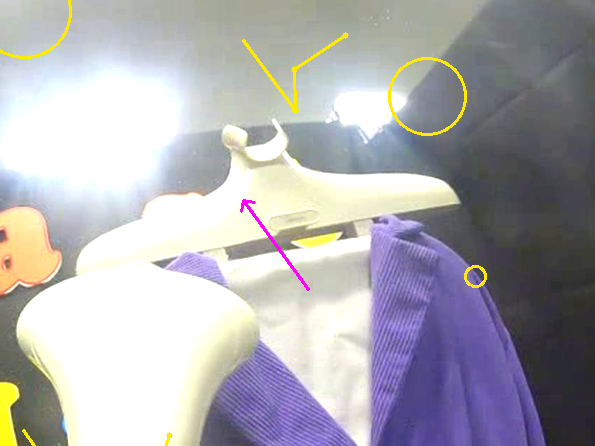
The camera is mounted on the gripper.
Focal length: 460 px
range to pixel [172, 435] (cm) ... 10.8
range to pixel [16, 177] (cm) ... 104.0
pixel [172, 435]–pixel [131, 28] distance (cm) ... 271.1
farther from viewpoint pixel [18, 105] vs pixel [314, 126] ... pixel [18, 105]
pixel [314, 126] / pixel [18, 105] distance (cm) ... 208.3
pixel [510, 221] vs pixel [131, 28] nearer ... pixel [510, 221]
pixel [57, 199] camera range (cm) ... 103.1
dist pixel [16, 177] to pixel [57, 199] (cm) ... 14.8
